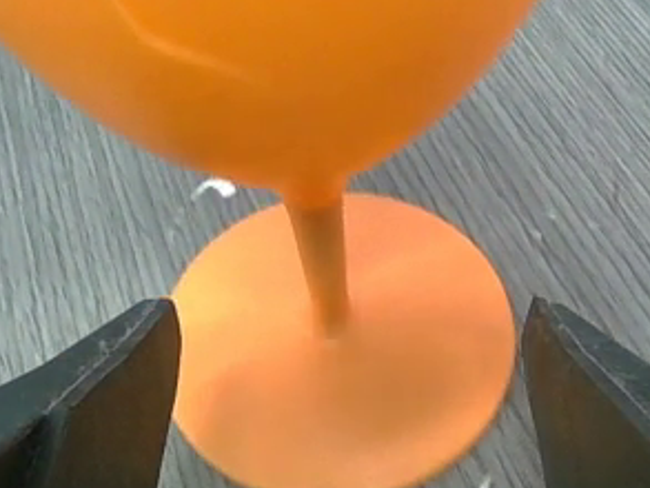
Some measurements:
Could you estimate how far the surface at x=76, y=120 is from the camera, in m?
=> 0.232
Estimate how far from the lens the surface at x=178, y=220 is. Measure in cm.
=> 20.9
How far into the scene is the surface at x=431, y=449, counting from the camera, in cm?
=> 16.7
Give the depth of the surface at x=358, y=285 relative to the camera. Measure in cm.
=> 19.0
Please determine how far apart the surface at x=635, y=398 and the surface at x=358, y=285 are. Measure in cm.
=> 9.7
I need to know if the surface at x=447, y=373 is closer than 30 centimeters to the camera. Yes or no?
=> Yes.
